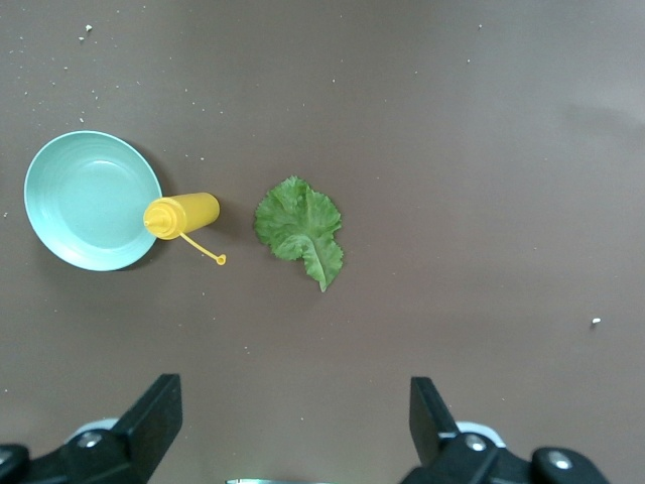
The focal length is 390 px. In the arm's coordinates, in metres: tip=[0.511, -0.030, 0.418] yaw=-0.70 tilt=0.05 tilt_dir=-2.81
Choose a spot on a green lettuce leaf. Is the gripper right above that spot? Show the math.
Green lettuce leaf: at (296, 217)
Where the gripper would land: (322, 240)
Error right in the picture ≈ -0.036 m
Error up in the picture ≈ 0.034 m
Picture right, in the arm's axes = (cos(yaw), sin(yaw)) = (cos(-0.70), sin(-0.70)) = (0.765, -0.644)
Picture up, in the arm's axes = (-sin(yaw), cos(yaw)) = (0.644, 0.765)
Move = error right × picture right + error up × picture up = -0.036 × (0.765, -0.644) + 0.034 × (0.644, 0.765) = (-0.006, 0.049) m
Target = tip + move = (0.511, -0.030) + (-0.006, 0.049) = (0.505, 0.019) m
Length of the move = √((-0.006)² + 0.049²) = 0.049 m
Lined up (within 0.02 m)? 0.049 ≥ 0.02, so no
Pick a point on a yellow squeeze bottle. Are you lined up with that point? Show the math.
Yellow squeeze bottle: at (171, 217)
Where the gripper would land: (322, 240)
Error right in the picture ≈ -0.161 m
Error up in the picture ≈ 0.048 m
Picture right, in the arm's axes = (cos(yaw), sin(yaw)) = (cos(-0.70), sin(-0.70)) = (0.765, -0.644)
Picture up, in the arm's axes = (-sin(yaw), cos(yaw)) = (0.644, 0.765)
Move = error right × picture right + error up × picture up = -0.161 × (0.765, -0.644) + 0.048 × (0.644, 0.765) = (-0.092, 0.140) m
Target = tip + move = (0.511, -0.030) + (-0.092, 0.140) = (0.419, 0.110) m
Length of the move = √((-0.092)² + 0.140²) = 0.168 m
Lined up (within 0.02 m)? 0.168 ≥ 0.02, so no
